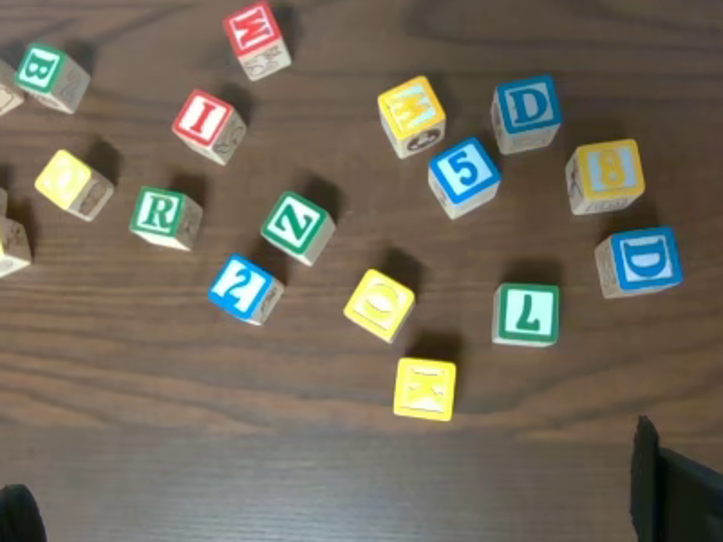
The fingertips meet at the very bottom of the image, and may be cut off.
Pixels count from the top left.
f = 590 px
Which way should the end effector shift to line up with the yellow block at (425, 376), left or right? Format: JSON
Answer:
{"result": "right"}
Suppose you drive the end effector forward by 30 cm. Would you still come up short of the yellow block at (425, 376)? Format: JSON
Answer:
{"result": false}
